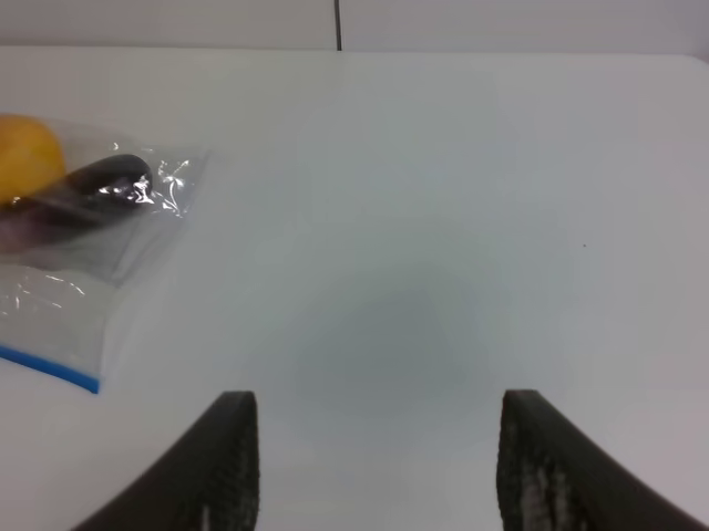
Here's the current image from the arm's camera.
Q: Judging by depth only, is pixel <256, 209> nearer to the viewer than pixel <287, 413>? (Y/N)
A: N
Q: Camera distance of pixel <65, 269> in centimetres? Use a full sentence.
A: Seen from the camera, pixel <65, 269> lies at a depth of 49.3 centimeters.
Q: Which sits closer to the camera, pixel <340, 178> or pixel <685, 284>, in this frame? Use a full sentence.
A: In the depth comparison of pixel <340, 178> and pixel <685, 284>, the closer one is pixel <685, 284>.
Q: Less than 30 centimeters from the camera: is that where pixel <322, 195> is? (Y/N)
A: N
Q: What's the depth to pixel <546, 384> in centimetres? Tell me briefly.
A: The picture puts pixel <546, 384> at a depth of 42.5 centimeters.
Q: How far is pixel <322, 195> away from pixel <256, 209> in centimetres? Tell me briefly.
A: The Euclidean distance from pixel <322, 195> to pixel <256, 209> measures 5.4 centimeters.
